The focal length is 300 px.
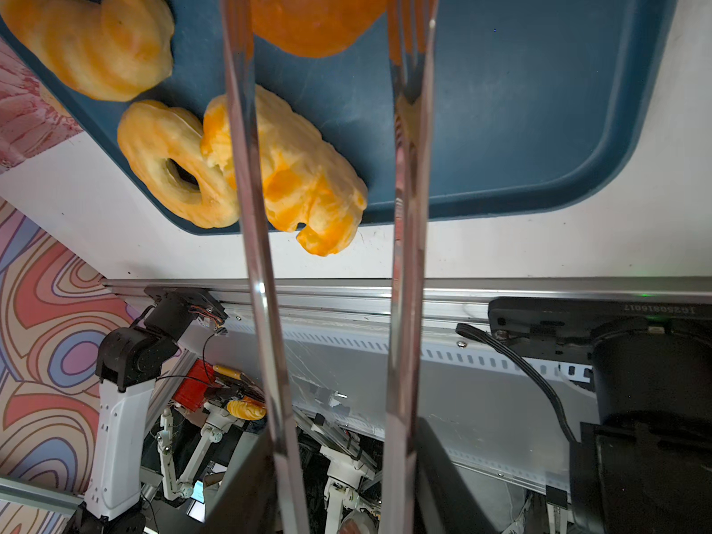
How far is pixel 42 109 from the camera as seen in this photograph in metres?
0.265

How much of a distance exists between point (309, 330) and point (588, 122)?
37.4 centimetres

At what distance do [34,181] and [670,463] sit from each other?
69.7 centimetres

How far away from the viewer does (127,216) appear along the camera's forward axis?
0.388 meters

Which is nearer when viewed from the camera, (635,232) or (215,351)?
(635,232)

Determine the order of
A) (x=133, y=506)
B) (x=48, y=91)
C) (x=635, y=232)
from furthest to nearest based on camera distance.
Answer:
(x=133, y=506)
(x=48, y=91)
(x=635, y=232)

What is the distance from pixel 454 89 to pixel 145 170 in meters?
0.244

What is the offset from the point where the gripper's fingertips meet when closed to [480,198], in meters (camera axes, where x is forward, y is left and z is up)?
(0.095, -0.081, 0.091)

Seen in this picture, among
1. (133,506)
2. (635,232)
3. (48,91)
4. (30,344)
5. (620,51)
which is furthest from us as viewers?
(30,344)

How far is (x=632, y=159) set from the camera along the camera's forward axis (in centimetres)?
15.5

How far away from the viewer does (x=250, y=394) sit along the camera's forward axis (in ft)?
2.624

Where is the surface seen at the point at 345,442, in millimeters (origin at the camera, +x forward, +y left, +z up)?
(878, 35, -481)

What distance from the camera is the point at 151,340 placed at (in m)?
0.460

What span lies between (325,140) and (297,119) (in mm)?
23

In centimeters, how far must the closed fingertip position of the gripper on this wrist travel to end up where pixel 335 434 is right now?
84.6

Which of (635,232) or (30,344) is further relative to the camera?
(30,344)

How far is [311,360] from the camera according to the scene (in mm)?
524

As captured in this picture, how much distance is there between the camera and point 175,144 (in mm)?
206

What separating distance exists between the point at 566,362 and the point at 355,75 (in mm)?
257

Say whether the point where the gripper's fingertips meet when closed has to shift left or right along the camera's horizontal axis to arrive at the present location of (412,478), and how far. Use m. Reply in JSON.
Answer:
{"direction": "right", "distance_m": 0.019}

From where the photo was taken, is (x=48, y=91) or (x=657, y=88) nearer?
(x=657, y=88)

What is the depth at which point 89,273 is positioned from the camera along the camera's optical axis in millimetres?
657

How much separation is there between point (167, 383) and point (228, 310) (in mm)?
484

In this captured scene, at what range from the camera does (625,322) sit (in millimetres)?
191

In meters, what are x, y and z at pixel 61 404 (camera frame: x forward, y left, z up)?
(0.611, 0.634, -0.275)

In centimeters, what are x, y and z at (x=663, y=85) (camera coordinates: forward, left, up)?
(13.2, -12.8, 7.1)

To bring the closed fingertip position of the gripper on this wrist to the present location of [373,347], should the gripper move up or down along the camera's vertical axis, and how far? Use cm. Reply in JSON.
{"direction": "down", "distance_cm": 5.0}
